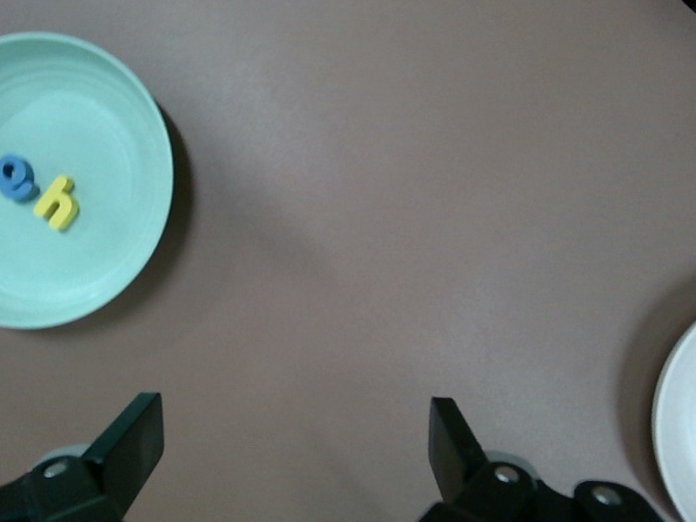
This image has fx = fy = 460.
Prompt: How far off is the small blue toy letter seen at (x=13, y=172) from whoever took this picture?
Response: roughly 0.328 metres

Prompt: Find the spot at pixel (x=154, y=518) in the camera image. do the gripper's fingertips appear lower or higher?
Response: higher

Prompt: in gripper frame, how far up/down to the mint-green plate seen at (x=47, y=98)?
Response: up by 0.155 metres

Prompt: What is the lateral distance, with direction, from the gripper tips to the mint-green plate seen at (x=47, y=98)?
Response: left by 0.192 metres

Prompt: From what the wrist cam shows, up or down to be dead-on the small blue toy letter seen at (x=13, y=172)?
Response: up

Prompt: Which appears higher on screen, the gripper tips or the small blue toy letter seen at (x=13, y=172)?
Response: the small blue toy letter seen at (x=13, y=172)

